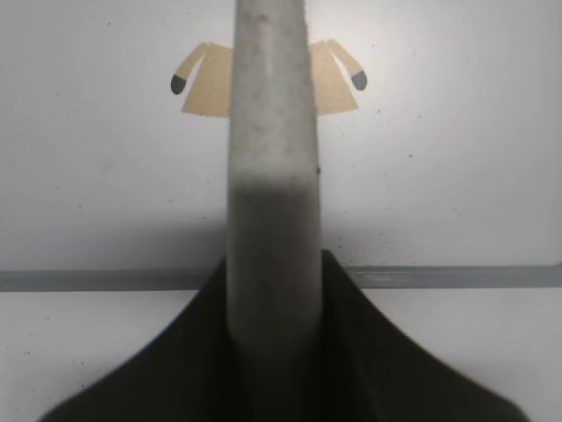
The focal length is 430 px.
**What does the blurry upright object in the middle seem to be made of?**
It looks like smooth plastic or metal, though the blur makes it hard to be sure.

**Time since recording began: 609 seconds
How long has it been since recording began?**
It has been 609 seconds since recording began.

**How long would a straight line from the point near (270,132) to the spot at (72,43) be in inches?**
4.2

**Work out whether the spot at (18,37) or the point near (270,132) is the more distant one.**
spot at (18,37)

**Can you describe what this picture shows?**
A blurry grey rod-like object stands upright in front of a pale surface with a tan shape on it, a grey strip running across, and dark blurry shapes at the bottom.

**How far is the spot at (82,284) from where the picture was taken in inches?**
6.4

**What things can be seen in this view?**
grey rod, tan shape with dark tips, pale surface, grey strip

